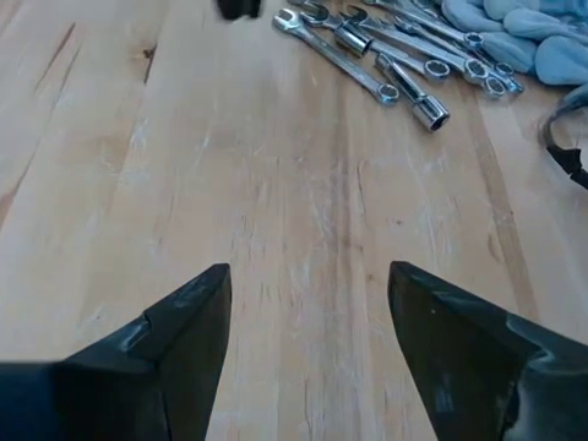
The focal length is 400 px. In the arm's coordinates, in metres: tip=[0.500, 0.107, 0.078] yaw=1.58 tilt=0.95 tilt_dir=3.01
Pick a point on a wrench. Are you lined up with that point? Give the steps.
Wrench: at (288, 22)
Going straight down, the gripper lands at: (258, 358)
Error right in the picture ≈ 0.016 m
Error up in the picture ≈ 0.236 m
Picture right, in the arm's axes = (cos(yaw), sin(yaw)) = (cos(1.58), sin(1.58)) = (-0.009, 1.000)
Picture up, in the arm's axes = (-sin(yaw), cos(yaw)) = (-1.000, -0.009)
Move = error right * picture right + error up * picture up = 0.016 * (-0.009, 1.000) + 0.236 * (-1.000, -0.009) = (-0.236, 0.014) m
New position = tip + move = (0.500, 0.107) + (-0.236, 0.014) = (0.264, 0.121) m
Length of the move = sqrt((-0.236)^2 + 0.014^2) = 0.236 m
Lined up (within 0.02 m)? 0.236 >= 0.02, so no
